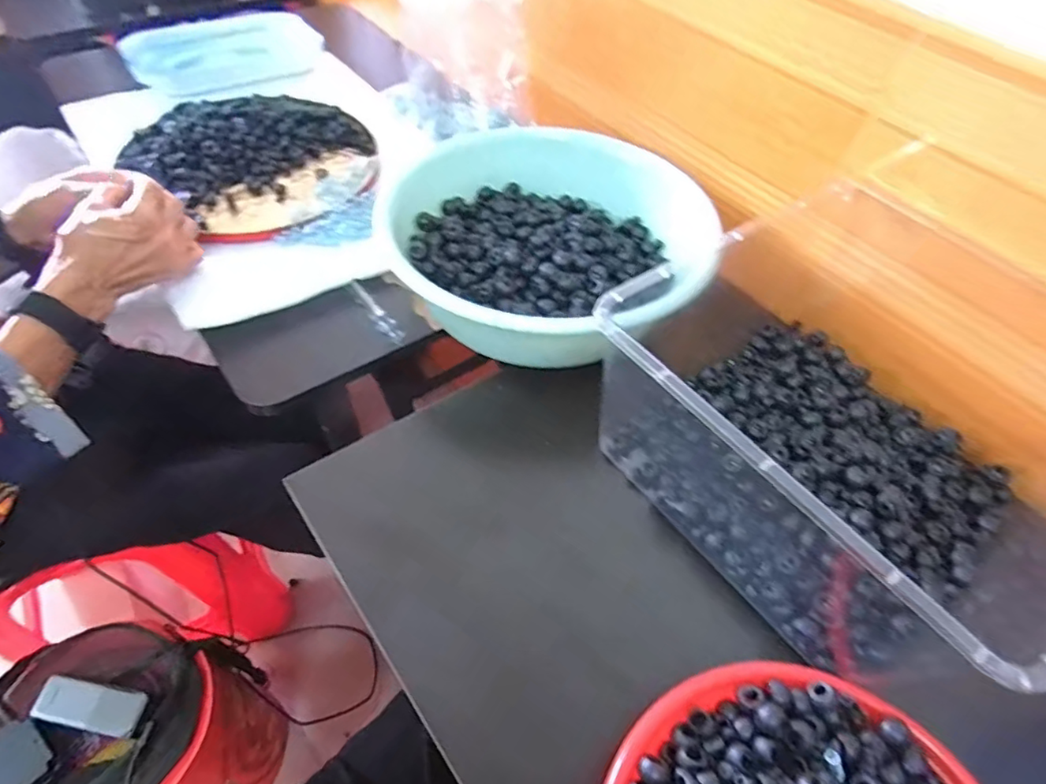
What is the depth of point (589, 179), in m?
0.494
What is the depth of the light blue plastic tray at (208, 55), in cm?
80.2
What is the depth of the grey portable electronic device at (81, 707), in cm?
66.0
